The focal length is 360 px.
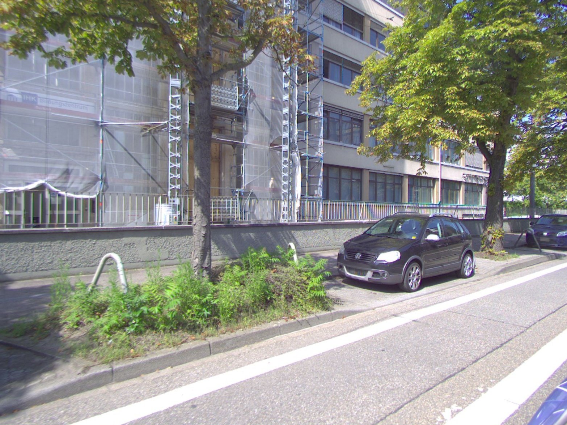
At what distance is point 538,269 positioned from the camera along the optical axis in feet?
32.0

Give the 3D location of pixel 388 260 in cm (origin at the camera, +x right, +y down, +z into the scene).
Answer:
(202, 89, 697)

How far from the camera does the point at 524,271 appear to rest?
946cm

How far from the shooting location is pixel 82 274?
24.1ft

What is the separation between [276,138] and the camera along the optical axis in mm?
18197

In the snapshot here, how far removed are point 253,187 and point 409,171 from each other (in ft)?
68.2

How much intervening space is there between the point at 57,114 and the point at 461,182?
39.1 metres

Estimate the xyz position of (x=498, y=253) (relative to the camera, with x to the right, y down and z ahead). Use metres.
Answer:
(6.69, 1.23, 11.26)

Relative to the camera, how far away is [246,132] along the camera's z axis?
50.6 ft

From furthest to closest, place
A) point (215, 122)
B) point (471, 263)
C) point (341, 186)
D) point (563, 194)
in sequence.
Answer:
point (563, 194), point (341, 186), point (471, 263), point (215, 122)

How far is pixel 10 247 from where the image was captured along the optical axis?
672 centimetres

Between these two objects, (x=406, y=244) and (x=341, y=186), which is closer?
(x=406, y=244)

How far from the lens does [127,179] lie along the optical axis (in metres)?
12.4

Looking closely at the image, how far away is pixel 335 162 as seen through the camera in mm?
26004

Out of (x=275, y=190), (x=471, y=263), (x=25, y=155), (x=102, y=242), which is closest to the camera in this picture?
(x=102, y=242)

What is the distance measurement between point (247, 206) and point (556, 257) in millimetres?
12258

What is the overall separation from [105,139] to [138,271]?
6774 mm

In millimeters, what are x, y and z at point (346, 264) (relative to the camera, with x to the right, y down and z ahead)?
(1305, 1029, 7437)

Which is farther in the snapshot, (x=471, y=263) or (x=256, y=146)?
(x=256, y=146)

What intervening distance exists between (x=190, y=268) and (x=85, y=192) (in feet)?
22.0

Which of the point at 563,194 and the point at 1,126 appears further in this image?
the point at 563,194

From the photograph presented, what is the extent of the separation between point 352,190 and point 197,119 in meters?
23.5

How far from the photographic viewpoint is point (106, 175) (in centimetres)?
1197
